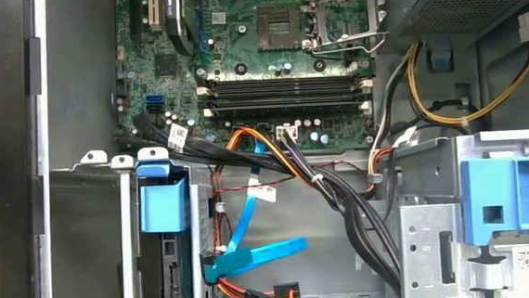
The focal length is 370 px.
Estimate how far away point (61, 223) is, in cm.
25.3
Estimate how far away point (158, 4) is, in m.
0.341
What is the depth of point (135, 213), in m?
0.216
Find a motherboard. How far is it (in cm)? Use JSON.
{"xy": [220, 27], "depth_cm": 35.4}
